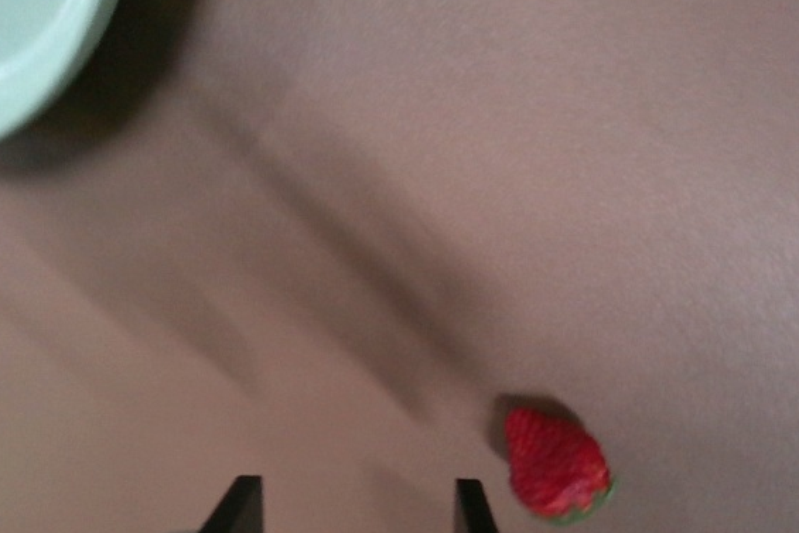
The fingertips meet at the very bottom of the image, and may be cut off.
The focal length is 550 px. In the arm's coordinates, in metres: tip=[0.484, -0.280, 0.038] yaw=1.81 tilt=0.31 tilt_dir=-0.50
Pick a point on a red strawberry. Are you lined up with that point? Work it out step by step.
Red strawberry: pixel (559, 467)
Spot straight below the gripper: (389, 448)
Error right in the picture ≈ 0.058 m
Error up in the picture ≈ 0.016 m, ignoring height (the point only appears below the landing spot because of the viewpoint)
Picture right, in the arm's axes = (cos(yaw), sin(yaw)) = (cos(1.81), sin(1.81)) = (-0.237, 0.972)
Picture up, in the arm's axes = (-sin(yaw), cos(yaw)) = (-0.972, -0.237)
Move = error right × picture right + error up × picture up = 0.058 × (-0.237, 0.972) + 0.016 × (-0.972, -0.237) = (-0.029, 0.053) m
Target = tip + move = (0.484, -0.280) + (-0.029, 0.053) = (0.455, -0.227) m
Distance to move = √((-0.029)² + 0.053²) = 0.060 m
Lined up (within 0.02 m)? 0.060 ≥ 0.02, so no
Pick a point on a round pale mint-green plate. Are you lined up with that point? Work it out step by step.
Round pale mint-green plate: pixel (14, 33)
Spot straight below the gripper: (389, 448)
Error right in the picture ≈ -0.120 m
Error up in the picture ≈ 0.146 m
Picture right, in the arm's axes = (cos(yaw), sin(yaw)) = (cos(1.81), sin(1.81)) = (-0.237, 0.972)
Picture up, in the arm's axes = (-sin(yaw), cos(yaw)) = (-0.972, -0.237)
Move = error right × picture right + error up × picture up = -0.120 × (-0.237, 0.972) + 0.146 × (-0.972, -0.237) = (-0.113, -0.151) m
Target = tip + move = (0.484, -0.280) + (-0.113, -0.151) = (0.371, -0.431) m
Distance to move = √((-0.113)² + (-0.151)²) = 0.189 m
Lined up (within 0.02 m)? 0.189 ≥ 0.02, so no
